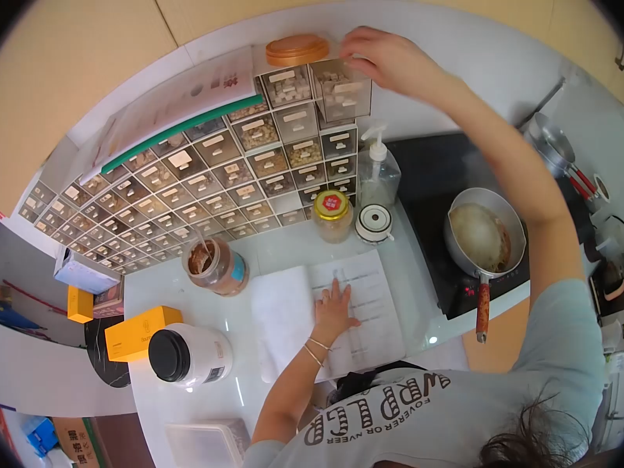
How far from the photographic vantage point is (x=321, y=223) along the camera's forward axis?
1.940ft

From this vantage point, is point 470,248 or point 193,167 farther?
point 470,248

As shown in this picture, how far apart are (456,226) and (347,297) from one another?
33.3cm

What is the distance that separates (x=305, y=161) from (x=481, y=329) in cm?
49.7

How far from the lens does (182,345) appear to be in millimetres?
409

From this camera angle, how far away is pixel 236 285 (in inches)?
23.88

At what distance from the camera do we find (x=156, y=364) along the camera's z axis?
1.272ft

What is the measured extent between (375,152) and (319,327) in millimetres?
408

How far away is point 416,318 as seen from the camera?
1.794 feet

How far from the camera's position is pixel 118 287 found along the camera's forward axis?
0.693m

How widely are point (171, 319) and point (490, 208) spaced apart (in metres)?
0.955

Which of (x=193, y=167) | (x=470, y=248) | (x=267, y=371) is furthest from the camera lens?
(x=267, y=371)

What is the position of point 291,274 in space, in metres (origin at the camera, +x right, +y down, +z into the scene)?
(-0.054, 0.105, 0.622)

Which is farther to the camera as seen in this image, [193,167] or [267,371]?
[267,371]

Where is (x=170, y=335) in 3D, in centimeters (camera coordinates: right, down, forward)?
(-30.5, 21.5, 41.3)

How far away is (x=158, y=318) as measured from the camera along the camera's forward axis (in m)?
0.538

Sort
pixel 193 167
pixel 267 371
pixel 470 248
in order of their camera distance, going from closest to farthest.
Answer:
pixel 193 167 → pixel 470 248 → pixel 267 371

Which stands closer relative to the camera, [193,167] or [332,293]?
[193,167]

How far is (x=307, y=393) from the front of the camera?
36.8 cm

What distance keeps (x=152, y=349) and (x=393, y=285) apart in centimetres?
61.8

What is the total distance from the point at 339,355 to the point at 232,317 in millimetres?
305

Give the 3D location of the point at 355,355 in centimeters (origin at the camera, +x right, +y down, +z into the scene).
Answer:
(10.8, 30.0, 53.1)

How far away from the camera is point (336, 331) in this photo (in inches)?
18.56
